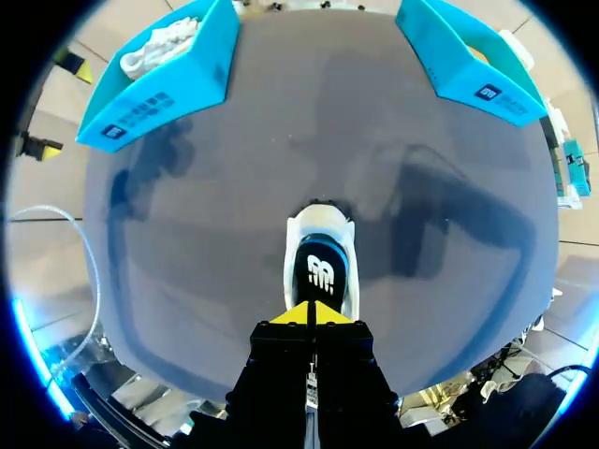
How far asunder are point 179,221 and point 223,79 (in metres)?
0.265

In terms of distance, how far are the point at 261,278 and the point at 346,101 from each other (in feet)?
1.030

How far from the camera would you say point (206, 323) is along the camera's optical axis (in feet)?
0.948

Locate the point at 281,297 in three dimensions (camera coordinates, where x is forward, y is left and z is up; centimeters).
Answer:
(28.5, 4.8, -10.3)

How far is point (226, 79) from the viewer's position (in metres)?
0.262

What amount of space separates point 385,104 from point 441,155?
13.2 centimetres

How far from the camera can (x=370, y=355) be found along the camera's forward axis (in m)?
0.066

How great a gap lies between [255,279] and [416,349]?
32.3cm

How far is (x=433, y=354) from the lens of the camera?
28.9 centimetres

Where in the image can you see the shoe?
[320,267]

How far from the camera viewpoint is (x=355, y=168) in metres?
0.276

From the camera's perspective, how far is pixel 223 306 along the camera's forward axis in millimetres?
287

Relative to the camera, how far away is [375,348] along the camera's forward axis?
28.8 cm

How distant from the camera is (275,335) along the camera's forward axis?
76 millimetres

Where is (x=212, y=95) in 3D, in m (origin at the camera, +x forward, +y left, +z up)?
(0.245, 0.169, 0.229)
